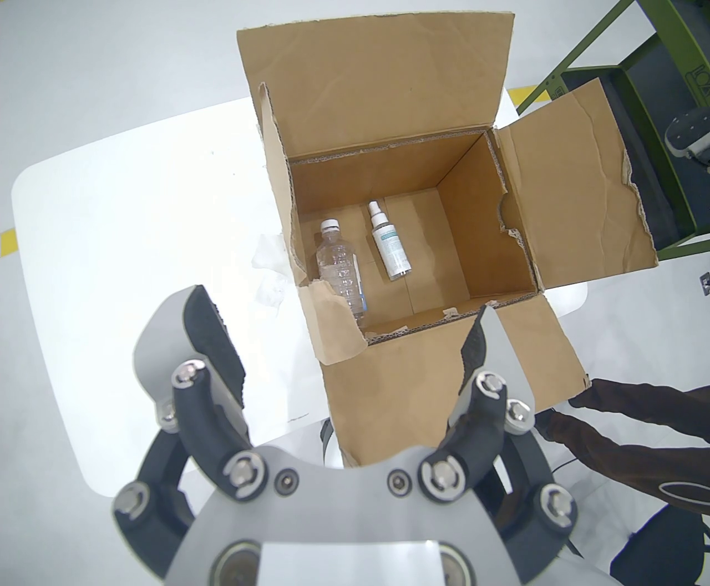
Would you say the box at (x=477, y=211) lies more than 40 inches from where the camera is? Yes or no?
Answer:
No
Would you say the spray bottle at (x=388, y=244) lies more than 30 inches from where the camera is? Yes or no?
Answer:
No
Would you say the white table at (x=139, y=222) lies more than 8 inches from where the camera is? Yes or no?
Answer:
Yes
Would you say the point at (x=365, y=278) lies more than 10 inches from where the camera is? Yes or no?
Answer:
Yes
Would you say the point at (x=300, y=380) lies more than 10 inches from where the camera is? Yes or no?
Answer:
Yes
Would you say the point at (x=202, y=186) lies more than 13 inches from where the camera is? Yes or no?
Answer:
Yes
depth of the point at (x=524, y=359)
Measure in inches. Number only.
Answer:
11.7
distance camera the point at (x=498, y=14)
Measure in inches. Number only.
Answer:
10.0
